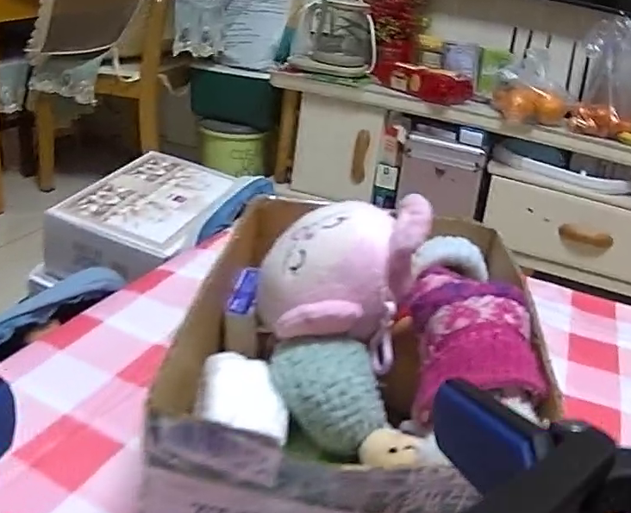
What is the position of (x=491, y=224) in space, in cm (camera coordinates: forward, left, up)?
(155.1, -43.7, 7.6)

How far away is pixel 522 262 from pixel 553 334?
40.17 inches

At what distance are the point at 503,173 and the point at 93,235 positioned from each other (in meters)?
1.095

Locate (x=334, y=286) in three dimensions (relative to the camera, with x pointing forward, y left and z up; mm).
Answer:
(392, -11, -18)

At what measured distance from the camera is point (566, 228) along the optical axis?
1.475 meters

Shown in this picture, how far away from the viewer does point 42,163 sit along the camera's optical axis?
184.2 cm

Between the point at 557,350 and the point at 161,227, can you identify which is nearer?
the point at 557,350

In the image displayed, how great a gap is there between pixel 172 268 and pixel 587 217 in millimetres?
1167

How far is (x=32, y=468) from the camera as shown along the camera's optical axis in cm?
35.4

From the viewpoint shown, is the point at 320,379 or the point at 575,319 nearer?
the point at 320,379

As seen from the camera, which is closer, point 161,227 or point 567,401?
point 567,401

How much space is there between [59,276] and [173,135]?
1.495 meters

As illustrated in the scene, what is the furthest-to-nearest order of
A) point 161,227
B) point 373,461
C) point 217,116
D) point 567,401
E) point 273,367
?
1. point 217,116
2. point 161,227
3. point 567,401
4. point 273,367
5. point 373,461

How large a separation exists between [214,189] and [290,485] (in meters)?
0.601

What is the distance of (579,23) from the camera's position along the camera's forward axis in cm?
157.9

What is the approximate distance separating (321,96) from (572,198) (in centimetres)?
68.7

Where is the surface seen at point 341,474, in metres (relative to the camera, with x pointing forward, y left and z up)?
(0.268, -0.013, -0.094)

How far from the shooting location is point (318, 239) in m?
0.407

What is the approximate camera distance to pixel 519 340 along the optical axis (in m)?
0.344

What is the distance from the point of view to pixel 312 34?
5.614 ft

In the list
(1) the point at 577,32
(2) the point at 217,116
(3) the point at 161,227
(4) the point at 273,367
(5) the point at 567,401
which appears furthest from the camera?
(2) the point at 217,116

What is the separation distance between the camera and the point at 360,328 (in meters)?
0.389

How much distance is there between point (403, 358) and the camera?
411mm
